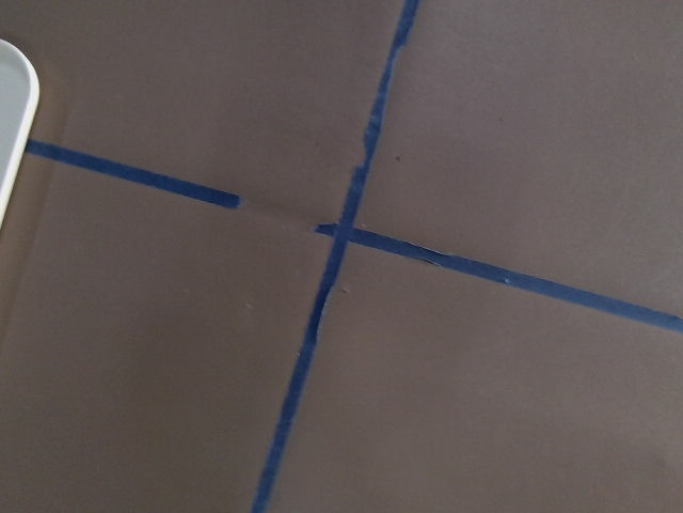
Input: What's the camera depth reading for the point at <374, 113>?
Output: Around 331 millimetres.
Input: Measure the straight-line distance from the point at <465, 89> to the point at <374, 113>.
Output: Straight line: 64 millimetres.
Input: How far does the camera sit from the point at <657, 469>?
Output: The camera is 325 millimetres from the point at <657, 469>.
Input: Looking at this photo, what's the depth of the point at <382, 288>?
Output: 328 millimetres.
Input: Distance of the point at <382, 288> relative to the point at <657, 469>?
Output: Just about 218 millimetres.
